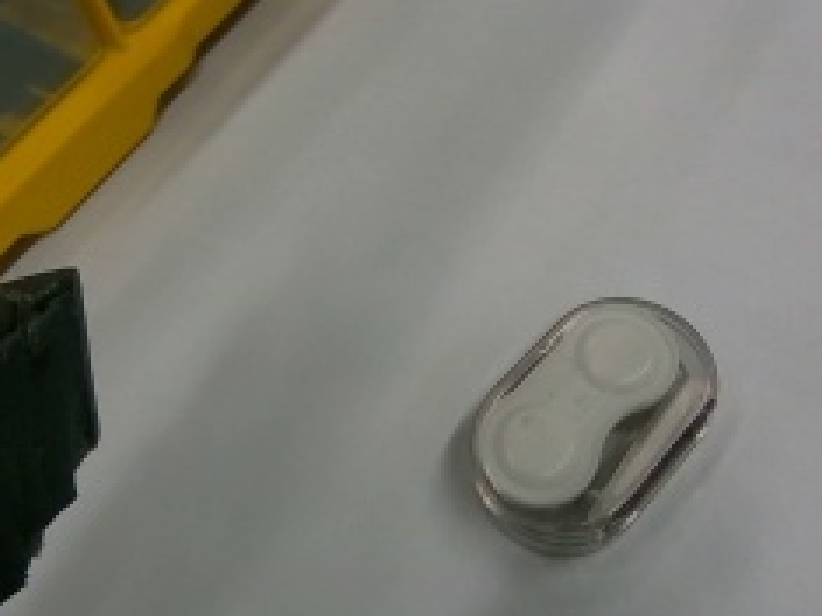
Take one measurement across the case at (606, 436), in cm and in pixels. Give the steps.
True size ≈ 4.2 cm
Edge pixels: (520, 357), (659, 485)
Size in pixels = √((659 − 520)² + (485 − 357)²) = 189 px
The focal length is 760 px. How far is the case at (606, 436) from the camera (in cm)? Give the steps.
Distance from the camera = focal length × true size / size in pixels = 760 × 4.2 / 189 = 16.9 cm
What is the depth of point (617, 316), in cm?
18.4
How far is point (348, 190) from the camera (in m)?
0.24
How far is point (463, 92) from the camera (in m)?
0.26
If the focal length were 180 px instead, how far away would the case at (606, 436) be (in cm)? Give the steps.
Distance from the camera = focal length × true size / size in pixels = 180 × 4.2 / 189 = 4.0 cm
